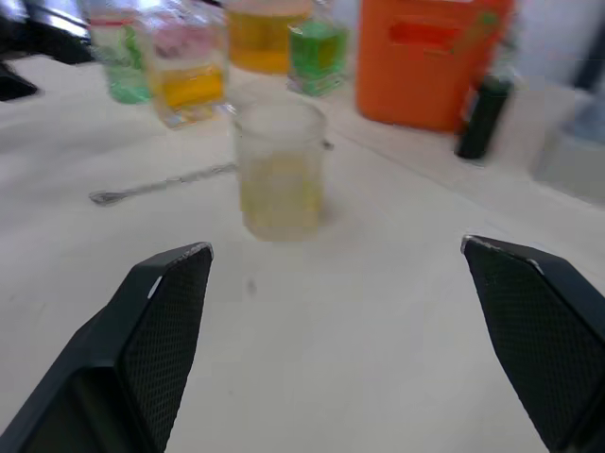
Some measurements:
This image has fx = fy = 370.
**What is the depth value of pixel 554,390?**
6.7 centimeters.

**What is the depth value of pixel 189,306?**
8.4 centimeters.

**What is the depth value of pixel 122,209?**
33.4 centimeters.

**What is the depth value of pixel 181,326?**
7.8 centimeters.

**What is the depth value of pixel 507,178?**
39.7 centimeters.

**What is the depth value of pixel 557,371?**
6.6 centimeters.

